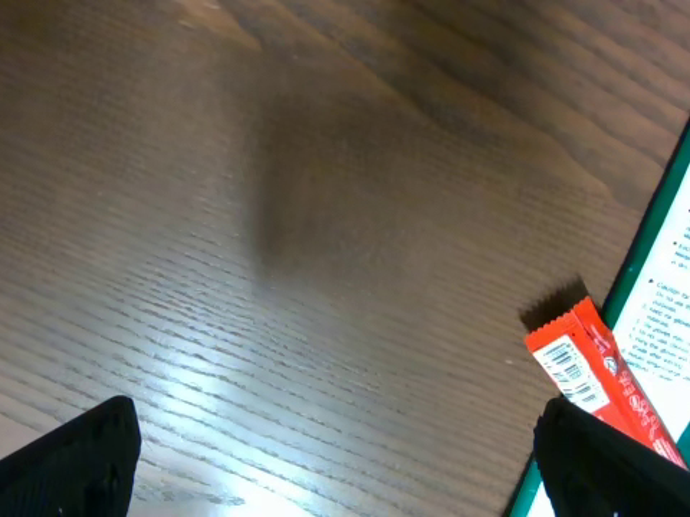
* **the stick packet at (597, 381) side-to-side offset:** 107mm to the right
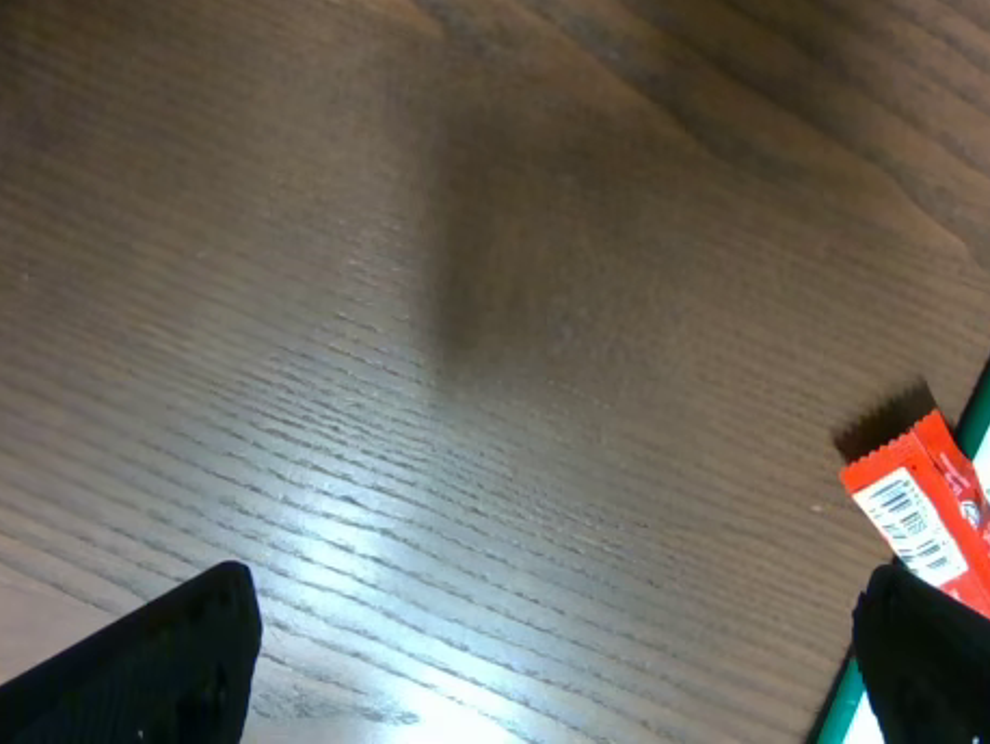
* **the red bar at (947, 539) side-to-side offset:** 107mm to the right
